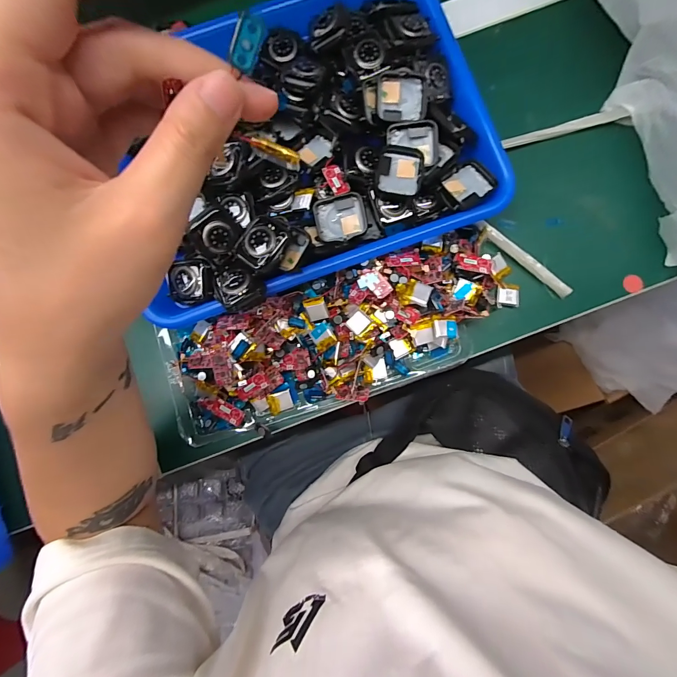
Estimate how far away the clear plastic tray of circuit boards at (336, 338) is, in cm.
30.6
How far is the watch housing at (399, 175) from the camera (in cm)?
29.3
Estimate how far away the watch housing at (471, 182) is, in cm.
29.7
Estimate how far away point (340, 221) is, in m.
0.294
